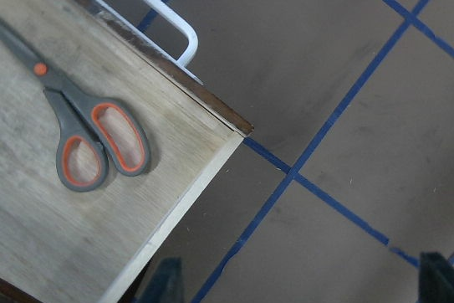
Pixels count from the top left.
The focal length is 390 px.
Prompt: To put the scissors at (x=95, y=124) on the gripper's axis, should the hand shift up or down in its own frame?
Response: up

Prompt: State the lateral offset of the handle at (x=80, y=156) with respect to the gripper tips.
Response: left 177 mm

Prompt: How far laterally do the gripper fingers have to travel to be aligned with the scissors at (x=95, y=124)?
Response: left 160 mm

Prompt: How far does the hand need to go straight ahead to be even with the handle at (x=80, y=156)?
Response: approximately 175 mm

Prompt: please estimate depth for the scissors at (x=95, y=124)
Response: approximately 328 mm

